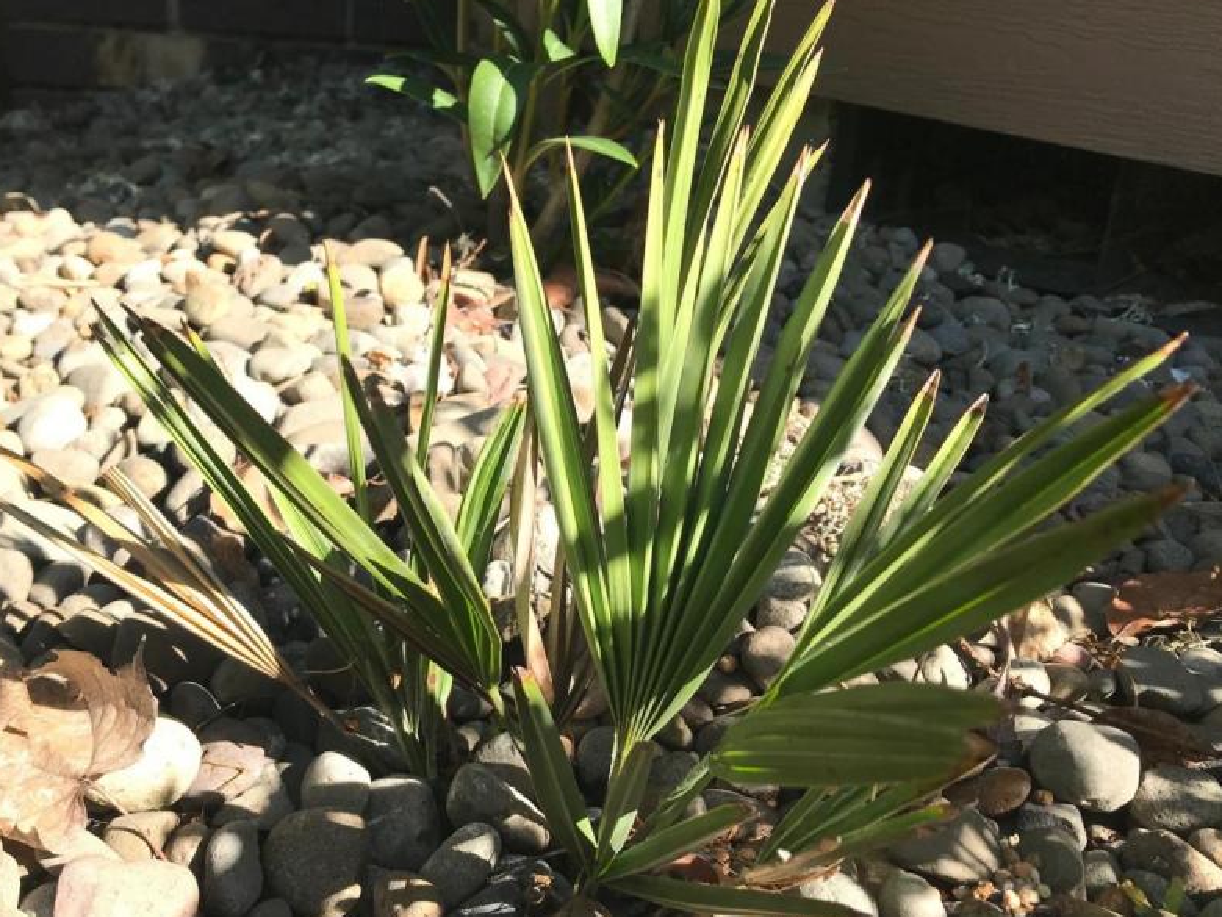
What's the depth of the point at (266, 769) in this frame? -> 1.23 m
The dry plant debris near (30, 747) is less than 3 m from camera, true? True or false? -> true
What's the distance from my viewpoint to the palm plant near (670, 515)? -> 1.06 m
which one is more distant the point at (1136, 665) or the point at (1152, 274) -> the point at (1152, 274)
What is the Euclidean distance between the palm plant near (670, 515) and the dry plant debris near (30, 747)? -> 0.36 m
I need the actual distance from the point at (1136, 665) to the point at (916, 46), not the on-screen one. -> 0.93 m
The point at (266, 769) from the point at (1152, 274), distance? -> 1.23 m
